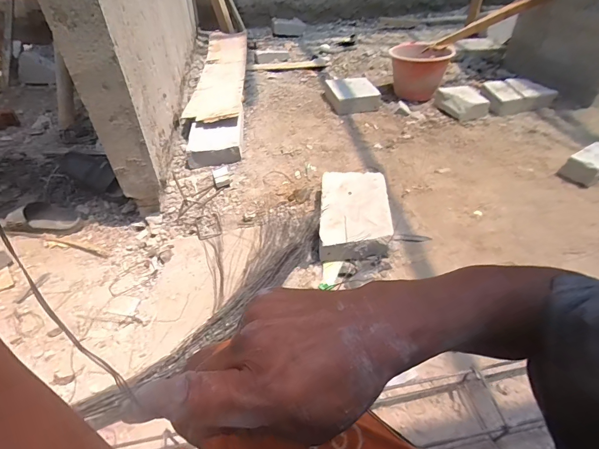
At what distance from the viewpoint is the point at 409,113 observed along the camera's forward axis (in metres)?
1.537

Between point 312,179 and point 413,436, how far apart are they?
0.807m

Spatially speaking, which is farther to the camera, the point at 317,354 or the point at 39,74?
the point at 39,74

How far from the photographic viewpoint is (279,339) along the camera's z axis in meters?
0.181

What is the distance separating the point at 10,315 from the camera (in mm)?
892

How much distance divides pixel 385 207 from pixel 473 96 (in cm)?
76.7

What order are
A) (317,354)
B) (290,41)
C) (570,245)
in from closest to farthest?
(317,354) → (570,245) → (290,41)

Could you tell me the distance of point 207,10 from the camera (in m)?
2.226

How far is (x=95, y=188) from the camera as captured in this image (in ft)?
3.881

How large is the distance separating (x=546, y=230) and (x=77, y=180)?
145.6 centimetres

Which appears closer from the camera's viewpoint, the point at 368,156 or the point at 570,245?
the point at 570,245

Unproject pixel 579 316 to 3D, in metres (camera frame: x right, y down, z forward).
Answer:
(0.199, 0.065, 0.253)

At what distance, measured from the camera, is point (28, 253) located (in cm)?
103.4

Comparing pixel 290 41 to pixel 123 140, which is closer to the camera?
pixel 123 140

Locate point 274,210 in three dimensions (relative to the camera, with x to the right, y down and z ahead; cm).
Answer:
(-7.9, -4.6, 115.0)

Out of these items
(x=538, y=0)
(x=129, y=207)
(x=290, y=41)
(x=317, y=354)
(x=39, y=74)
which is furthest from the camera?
(x=290, y=41)

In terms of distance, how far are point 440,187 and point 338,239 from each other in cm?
44.5

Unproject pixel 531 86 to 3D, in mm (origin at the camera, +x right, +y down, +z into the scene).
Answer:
(1076, -644, 1658)

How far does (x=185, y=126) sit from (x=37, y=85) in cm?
93.2

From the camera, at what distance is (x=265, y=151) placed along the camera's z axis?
1.373 m

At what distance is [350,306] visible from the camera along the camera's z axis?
0.694 feet

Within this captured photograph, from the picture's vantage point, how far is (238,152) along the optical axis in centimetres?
131.2

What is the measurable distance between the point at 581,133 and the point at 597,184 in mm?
405
